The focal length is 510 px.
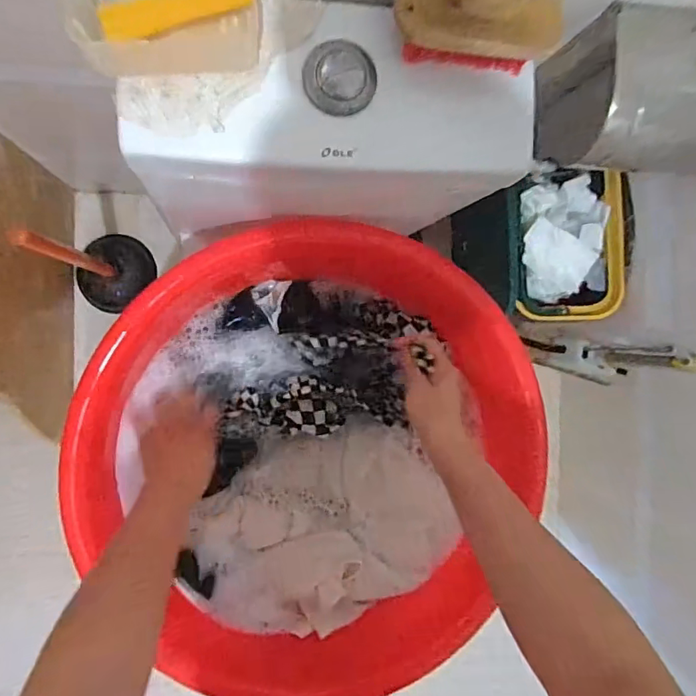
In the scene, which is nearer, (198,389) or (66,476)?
(66,476)

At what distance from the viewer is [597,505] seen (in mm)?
1253

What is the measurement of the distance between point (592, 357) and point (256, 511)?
2.151 feet

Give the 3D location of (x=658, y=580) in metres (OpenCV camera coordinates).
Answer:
(0.631, 0.473, 1.159)

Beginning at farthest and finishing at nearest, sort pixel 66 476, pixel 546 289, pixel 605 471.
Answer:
pixel 605 471 > pixel 546 289 > pixel 66 476

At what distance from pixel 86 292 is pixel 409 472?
29.50 inches

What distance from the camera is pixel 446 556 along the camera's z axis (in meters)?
0.666

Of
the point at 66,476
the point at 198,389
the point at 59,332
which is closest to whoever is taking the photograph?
the point at 66,476

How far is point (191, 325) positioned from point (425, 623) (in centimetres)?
45.8

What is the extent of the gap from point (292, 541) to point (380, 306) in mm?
307

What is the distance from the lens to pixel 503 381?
63.8 centimetres

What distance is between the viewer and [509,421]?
25.39 inches

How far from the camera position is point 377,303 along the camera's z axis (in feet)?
2.115

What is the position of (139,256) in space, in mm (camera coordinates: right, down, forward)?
(-433, -189, 1016)

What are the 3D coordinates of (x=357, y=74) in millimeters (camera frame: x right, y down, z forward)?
(7, -214, 392)

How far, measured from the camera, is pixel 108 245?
956 millimetres

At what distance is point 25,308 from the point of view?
0.795 metres

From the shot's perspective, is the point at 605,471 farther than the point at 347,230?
Yes

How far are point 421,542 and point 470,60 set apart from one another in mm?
538

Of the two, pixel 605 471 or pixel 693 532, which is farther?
pixel 605 471

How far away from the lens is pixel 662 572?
1.148 metres

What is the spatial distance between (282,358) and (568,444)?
0.906 m

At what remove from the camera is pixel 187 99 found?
14.44 inches
